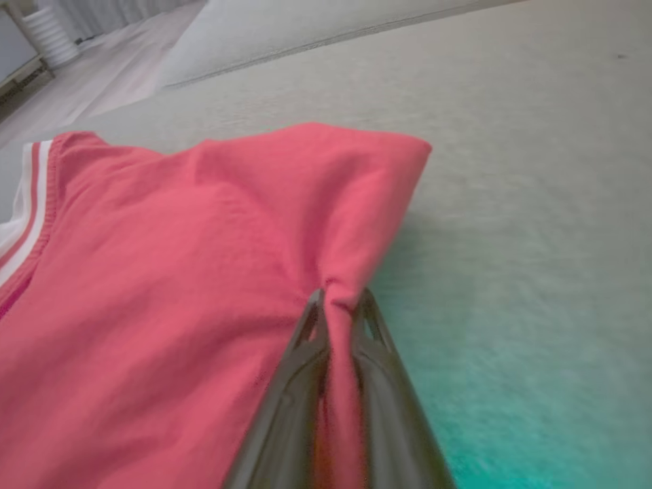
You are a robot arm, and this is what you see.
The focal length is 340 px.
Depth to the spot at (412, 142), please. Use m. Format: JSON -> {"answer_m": 0.115}
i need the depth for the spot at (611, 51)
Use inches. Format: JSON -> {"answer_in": 7.5}
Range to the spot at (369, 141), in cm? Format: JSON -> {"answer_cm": 11.4}
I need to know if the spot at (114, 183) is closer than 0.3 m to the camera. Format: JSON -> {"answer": true}
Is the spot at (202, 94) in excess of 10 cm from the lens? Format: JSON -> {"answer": true}
